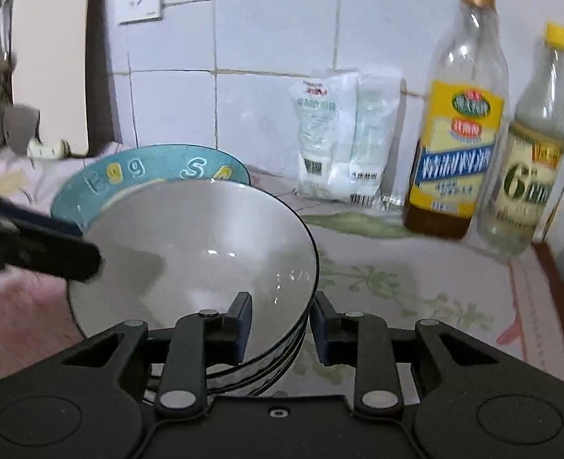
[request] How much distance lies between pixel [558, 312] and pixel [454, 241], point to point (cm)?
[reply] 14.0
[request] What distance is the white bowls at [197, 255] from the camera at (cm)?
[reply] 17.5
[request] Need to know the nearer one: pixel [259, 76] or pixel [62, 239].
[reply] pixel [62, 239]
[request] What's the camera's distance to pixel [139, 331] (cm)?
[reply] 8.4
[request] I'm trying to tell which is farther from the camera, pixel [454, 241] or pixel [558, 312].
[reply] pixel [454, 241]
[request] Is pixel [341, 132] further away from the camera than pixel [15, 131]?
[reply] no
